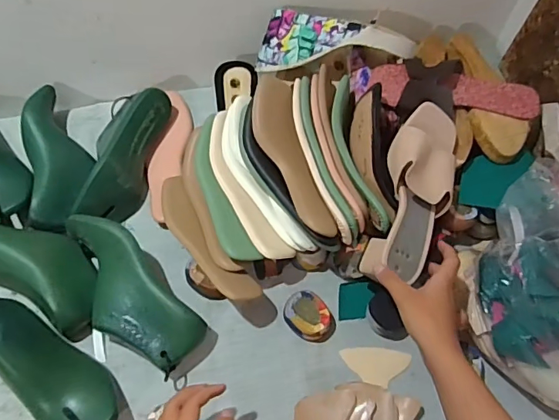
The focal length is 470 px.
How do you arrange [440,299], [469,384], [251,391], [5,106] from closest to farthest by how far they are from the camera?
[469,384] < [440,299] < [251,391] < [5,106]

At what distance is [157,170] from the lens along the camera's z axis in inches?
28.39

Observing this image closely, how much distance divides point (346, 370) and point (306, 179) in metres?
0.245

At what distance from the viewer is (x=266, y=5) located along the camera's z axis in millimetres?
716

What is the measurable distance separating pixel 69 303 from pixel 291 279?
274 millimetres

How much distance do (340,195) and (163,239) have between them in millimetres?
271

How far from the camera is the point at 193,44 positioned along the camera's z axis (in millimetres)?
748

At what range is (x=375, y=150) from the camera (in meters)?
0.590

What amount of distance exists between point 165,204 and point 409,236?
324 mm

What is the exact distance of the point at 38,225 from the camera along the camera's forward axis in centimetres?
64.0

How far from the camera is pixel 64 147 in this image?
69.5 centimetres

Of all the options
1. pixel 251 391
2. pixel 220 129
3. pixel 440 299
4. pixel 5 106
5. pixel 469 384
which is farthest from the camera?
pixel 5 106

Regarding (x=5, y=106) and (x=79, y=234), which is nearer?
(x=79, y=234)

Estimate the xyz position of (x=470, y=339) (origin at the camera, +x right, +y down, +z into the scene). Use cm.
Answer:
(23.7, 16.0, 57.0)

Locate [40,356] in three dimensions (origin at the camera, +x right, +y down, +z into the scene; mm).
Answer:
(-259, 159, 534)

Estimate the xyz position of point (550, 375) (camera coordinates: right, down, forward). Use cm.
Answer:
(30.4, 18.5, 50.8)

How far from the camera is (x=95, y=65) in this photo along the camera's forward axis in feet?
2.413

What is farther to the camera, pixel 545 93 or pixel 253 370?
pixel 545 93

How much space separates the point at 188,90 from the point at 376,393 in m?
0.545

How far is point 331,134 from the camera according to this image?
2.047 ft

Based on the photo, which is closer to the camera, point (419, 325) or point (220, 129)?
point (419, 325)

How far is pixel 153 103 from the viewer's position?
70.2 cm

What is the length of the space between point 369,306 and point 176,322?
24.0 centimetres
